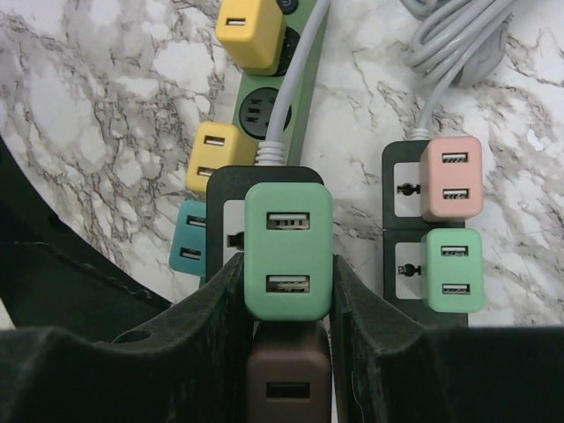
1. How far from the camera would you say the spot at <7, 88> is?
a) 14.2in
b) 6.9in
a
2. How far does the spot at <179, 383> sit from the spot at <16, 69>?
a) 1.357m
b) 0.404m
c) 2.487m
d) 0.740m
b
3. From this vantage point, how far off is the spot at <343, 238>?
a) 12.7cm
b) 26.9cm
b
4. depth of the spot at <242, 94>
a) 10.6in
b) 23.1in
a
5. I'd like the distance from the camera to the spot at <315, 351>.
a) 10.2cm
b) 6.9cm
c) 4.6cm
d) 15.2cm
a
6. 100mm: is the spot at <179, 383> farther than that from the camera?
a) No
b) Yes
a
